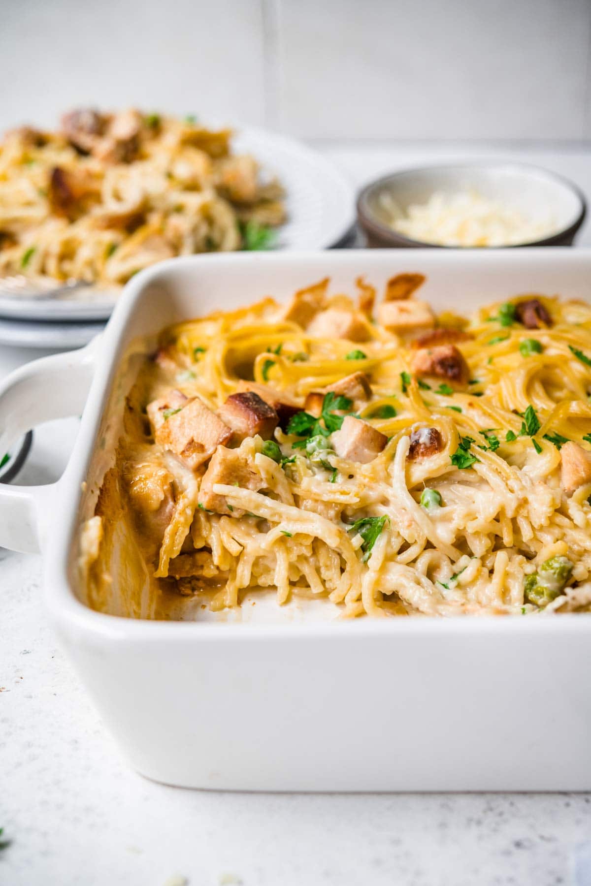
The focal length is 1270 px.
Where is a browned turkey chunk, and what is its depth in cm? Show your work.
Position in the image: (187, 427)
Endpoints: (149, 403), (215, 447)
Size in pixels = √((215 - 149)² + (447 - 403)²) = 79 px
True size ≈ 2.6 cm
Depth = focal length · true size / size in pixels = 1270 · 2.6 / 79 = 41.8 cm
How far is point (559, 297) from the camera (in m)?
0.485
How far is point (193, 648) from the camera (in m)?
0.328
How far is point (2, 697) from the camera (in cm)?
39.8
